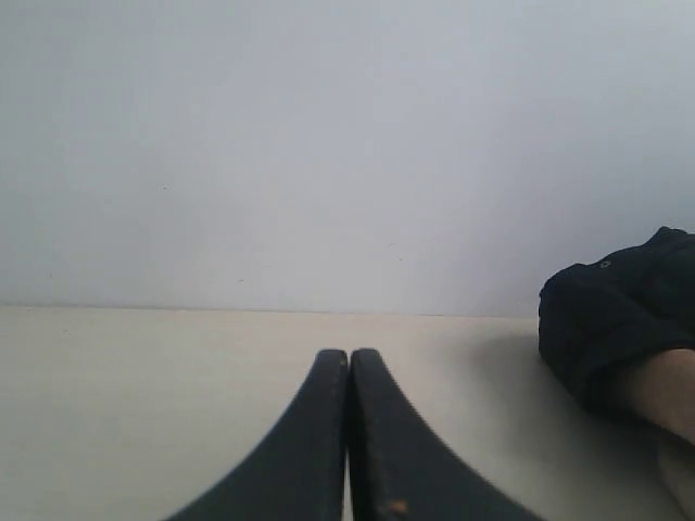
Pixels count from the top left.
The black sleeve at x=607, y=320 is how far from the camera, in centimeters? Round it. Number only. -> 46
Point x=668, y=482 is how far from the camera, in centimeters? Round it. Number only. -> 43
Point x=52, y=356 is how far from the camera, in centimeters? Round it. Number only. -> 57
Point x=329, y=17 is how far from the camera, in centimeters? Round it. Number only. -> 58
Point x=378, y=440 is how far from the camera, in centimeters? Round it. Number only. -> 8
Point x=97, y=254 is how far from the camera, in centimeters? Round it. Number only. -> 65
